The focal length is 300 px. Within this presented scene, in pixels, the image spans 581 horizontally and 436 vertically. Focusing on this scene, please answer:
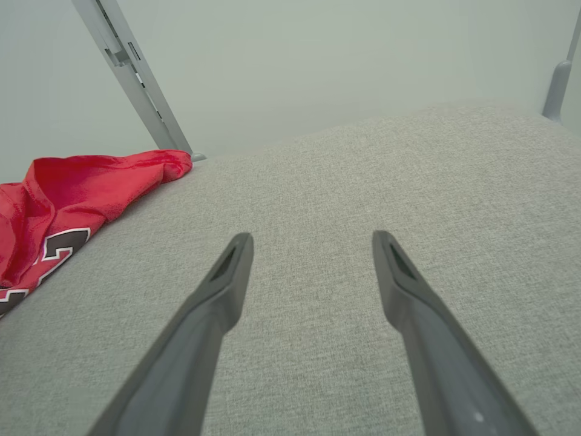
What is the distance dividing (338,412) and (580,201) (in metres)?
0.242

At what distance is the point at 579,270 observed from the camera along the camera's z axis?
179mm

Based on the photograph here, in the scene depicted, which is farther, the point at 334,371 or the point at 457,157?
the point at 457,157

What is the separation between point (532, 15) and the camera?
61.4 cm

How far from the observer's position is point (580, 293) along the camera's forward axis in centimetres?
16.9

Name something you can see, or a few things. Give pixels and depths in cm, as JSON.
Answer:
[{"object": "jersey", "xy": [34, 206], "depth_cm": 30.7}]

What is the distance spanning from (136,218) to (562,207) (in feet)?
1.303

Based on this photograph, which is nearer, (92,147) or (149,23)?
(149,23)

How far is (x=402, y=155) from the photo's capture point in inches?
12.27

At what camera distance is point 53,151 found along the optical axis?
72.7cm

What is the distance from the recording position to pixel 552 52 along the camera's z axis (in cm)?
66.7

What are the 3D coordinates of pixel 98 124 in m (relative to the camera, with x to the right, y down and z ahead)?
(-0.448, -0.218, 0.698)

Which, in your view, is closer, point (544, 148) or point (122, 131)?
point (544, 148)

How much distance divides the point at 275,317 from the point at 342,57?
0.623 meters

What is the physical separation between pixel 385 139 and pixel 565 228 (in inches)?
7.79

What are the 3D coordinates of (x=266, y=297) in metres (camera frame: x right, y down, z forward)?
(-0.017, 0.057, 0.215)

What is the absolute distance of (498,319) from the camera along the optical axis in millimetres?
169

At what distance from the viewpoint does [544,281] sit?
0.587 feet
